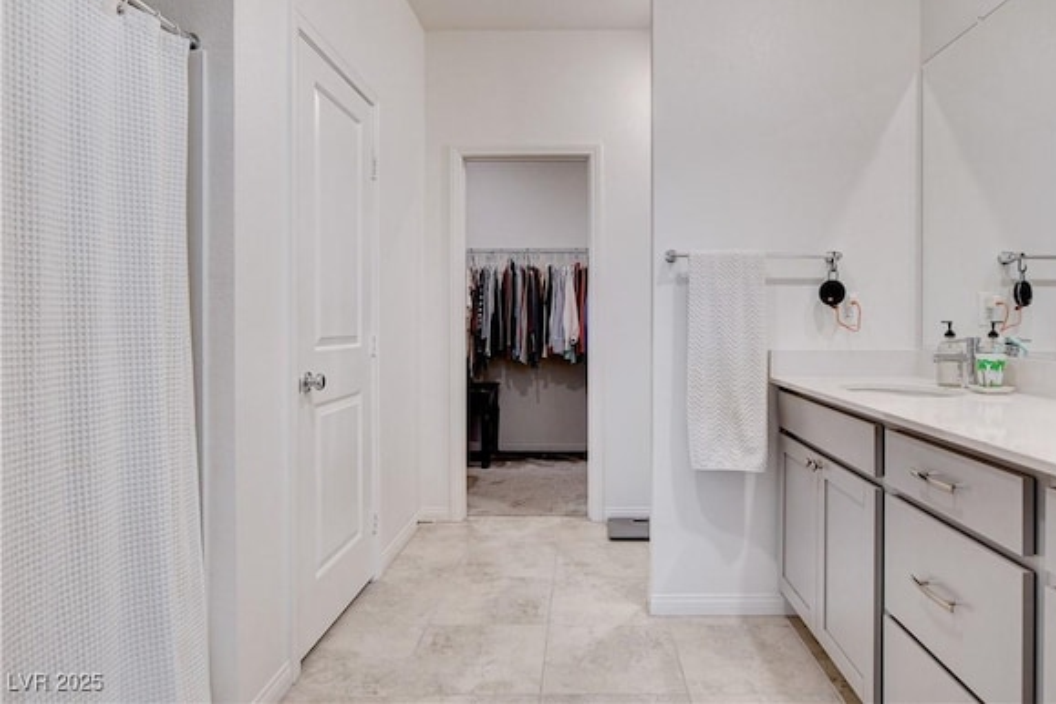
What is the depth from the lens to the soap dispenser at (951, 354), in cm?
193.1
